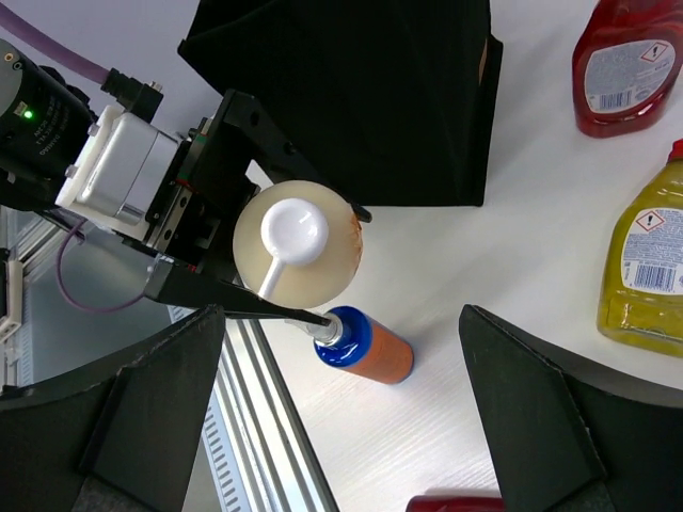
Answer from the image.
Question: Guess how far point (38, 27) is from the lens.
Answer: About 25.2 in from the camera.

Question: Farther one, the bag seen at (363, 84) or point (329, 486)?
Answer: Farther: point (329, 486)

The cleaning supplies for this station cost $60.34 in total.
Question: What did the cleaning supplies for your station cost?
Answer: They cost $60.34 in total.

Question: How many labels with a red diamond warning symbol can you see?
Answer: I can see two labels with a red diamond warning symbol.

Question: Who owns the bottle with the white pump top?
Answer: I can't tell who owns it from what I see.

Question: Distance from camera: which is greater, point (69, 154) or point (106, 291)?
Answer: The farther one is point (106, 291).

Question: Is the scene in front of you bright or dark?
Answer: Bright and clearly lit

